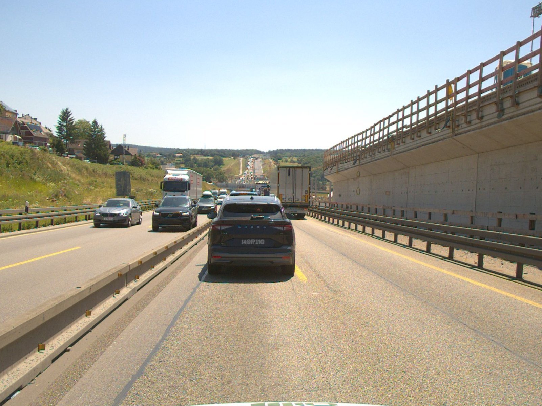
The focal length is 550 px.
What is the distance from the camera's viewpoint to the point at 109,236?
73.7 feet

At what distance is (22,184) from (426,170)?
164 ft

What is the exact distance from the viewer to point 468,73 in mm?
21180

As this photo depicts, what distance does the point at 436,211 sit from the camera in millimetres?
23671

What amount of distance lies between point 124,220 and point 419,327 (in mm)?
24092

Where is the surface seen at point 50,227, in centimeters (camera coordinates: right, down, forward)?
(-1075, 114, 2653)

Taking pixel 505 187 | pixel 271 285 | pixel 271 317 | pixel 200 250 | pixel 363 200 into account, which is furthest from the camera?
pixel 363 200

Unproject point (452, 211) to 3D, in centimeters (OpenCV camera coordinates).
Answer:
(717, 31, 2170)

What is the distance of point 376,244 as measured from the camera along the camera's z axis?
65.3 feet

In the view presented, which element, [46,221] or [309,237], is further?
[46,221]

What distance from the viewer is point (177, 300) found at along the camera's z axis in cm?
830

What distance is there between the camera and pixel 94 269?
38.9ft

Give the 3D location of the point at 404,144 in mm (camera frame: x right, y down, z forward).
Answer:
(7384, -3091, 30271)

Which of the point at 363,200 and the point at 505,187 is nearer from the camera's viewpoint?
the point at 505,187

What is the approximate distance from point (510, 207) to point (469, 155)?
4.45 m

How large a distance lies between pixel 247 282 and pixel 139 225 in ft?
69.3

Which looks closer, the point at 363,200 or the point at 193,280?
the point at 193,280

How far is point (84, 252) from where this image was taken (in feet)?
51.3

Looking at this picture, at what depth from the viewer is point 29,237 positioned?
69.2 feet

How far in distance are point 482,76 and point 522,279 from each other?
10.8 metres

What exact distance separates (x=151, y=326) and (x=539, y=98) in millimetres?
14159

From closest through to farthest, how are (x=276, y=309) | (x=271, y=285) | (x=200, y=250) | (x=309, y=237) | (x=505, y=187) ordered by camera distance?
(x=276, y=309)
(x=271, y=285)
(x=200, y=250)
(x=505, y=187)
(x=309, y=237)

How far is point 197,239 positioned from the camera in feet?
64.1
